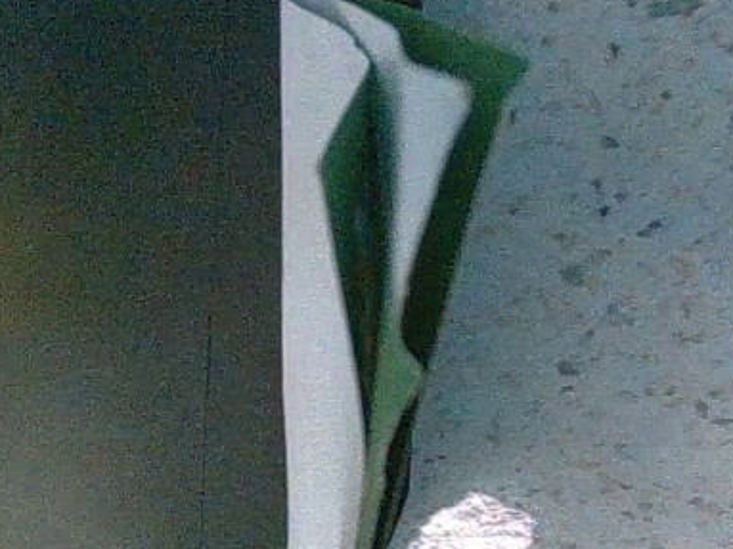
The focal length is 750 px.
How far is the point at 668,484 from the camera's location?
0.446ft

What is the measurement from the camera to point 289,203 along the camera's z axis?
14.1cm

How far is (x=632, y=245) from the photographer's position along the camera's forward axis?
0.128 m

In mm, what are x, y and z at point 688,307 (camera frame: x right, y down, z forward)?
(54, 6, 128)

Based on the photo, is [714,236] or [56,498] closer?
[714,236]

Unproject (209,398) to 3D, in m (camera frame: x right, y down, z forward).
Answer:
(-0.034, 0.027, 0.160)

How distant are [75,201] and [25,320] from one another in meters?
0.034

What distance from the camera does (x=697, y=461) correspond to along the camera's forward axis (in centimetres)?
13.4

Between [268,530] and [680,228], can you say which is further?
[268,530]

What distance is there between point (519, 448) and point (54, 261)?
0.107 meters

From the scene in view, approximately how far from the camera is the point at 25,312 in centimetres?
16.9

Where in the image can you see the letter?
(316, 245)

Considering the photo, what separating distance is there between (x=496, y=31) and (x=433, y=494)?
3.47 inches

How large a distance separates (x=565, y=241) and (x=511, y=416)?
0.035m

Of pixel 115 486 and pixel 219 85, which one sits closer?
pixel 219 85

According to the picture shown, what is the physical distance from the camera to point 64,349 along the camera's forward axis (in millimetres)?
169

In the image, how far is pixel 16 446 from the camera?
182 mm

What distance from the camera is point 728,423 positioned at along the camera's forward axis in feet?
0.428
